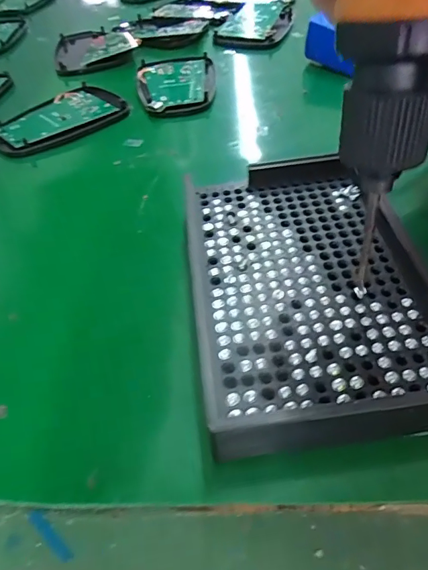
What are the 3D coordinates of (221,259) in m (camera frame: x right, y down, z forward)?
(0.003, -0.011, 0.190)

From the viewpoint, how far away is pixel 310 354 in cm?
15.5

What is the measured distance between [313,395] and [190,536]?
0.058m

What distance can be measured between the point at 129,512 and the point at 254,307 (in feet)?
0.271

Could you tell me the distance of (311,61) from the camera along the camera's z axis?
0.356 m

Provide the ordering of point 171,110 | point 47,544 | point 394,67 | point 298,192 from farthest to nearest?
1. point 171,110
2. point 298,192
3. point 47,544
4. point 394,67

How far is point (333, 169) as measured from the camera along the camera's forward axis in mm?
223

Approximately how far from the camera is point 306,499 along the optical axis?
5.44 inches

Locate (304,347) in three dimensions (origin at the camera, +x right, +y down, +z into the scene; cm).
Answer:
(3.3, 2.3, 15.7)

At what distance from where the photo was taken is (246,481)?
0.143 metres

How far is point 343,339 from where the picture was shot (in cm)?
15.8

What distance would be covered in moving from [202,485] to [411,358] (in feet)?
0.272

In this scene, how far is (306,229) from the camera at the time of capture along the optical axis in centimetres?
19.9

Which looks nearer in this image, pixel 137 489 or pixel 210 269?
pixel 137 489

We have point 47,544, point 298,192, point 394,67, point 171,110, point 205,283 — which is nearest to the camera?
point 394,67

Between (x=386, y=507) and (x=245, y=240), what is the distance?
0.115 meters

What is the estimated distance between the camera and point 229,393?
14.8cm

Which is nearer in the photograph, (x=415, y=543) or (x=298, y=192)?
(x=415, y=543)

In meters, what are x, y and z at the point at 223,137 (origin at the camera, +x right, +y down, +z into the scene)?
(0.007, -0.119, 0.345)

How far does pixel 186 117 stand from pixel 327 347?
0.222m

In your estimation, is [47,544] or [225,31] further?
[225,31]

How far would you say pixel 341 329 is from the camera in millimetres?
161

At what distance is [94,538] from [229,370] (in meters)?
0.066
